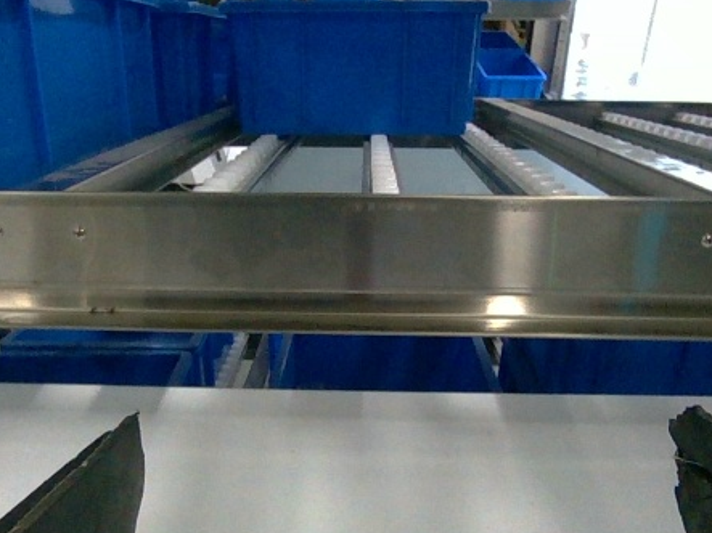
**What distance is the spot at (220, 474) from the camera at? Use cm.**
About 43.3 centimetres.

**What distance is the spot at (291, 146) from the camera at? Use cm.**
About 94.2 centimetres.

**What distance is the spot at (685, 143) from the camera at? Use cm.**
About 97.8 centimetres.

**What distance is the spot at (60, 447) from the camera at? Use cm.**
About 45.6 centimetres.

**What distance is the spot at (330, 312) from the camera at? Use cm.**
About 44.6 centimetres.

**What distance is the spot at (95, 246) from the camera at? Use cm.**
About 42.4 centimetres.

